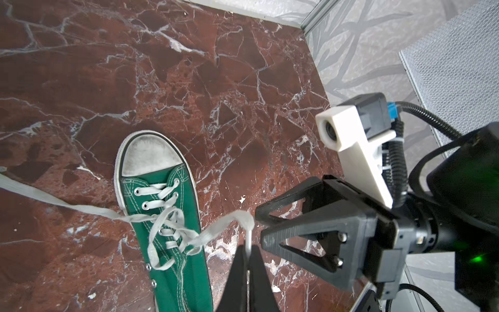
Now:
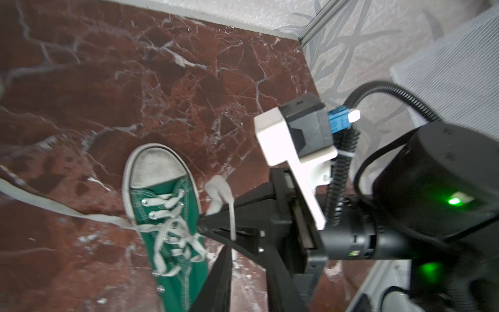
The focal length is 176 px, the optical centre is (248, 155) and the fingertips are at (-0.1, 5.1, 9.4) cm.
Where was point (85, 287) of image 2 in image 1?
[74, 281]
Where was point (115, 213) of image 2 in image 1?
[107, 204]
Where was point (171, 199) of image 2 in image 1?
[165, 189]
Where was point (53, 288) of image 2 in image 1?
[39, 282]
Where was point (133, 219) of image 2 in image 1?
[124, 209]
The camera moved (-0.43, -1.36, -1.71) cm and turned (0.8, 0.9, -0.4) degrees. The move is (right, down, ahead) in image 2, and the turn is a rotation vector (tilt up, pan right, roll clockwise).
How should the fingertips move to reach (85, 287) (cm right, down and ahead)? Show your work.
Same point in image 1: (74, 281)
Lens distortion: small
Without the rotation = (74, 281) rotated by (-0.8, -0.9, 0.4) degrees = (66, 286)
Disparity in x = 66 - 85 = -19 px
Pixels from centre = 66 - 248 = -182 px
Depth = (focal length * move right - pixels from centre * move ahead) / disparity = (176 * (-0.43) - (-182) * (-1.71)) / (-19) = (-75.68 - 311.22) / (-19) = -386.9 / (-19) = 20.4 cm
Right of the camera: about -19.1 cm
Down from the camera: about 14.4 cm
From the fingertips = (right, down, depth) - fingertips = (-19.1, 14.4, 20.4) - (-0.1, 5.1, 9.4) = (-19.0, 9.3, 11.0) cm
Between the fingers? no
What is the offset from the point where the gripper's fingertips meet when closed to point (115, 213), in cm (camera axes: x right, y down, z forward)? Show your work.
Same point in image 1: (107, 204)
Lens distortion: small
Without the rotation = (107, 204) rotated by (-0.8, -0.9, 0.4) degrees = (101, 206)
Disparity in x = 101 - 115 = -14 px
Pixels from centre = 101 - 248 = -147 px
Depth = (focal length * move right - pixels from centre * move ahead) / disparity = (176 * (-0.43) - (-147) * (-1.71)) / (-14) = (-75.68 - 251.37) / (-14) = -327.05 / (-14) = 23.4 cm
Right of the camera: about -17.8 cm
Down from the camera: about 7.3 cm
From the fingertips = (right, down, depth) - fingertips = (-17.8, 7.3, 23.4) - (-0.1, 5.1, 9.4) = (-17.7, 2.2, 14.0) cm
Between the fingers? no
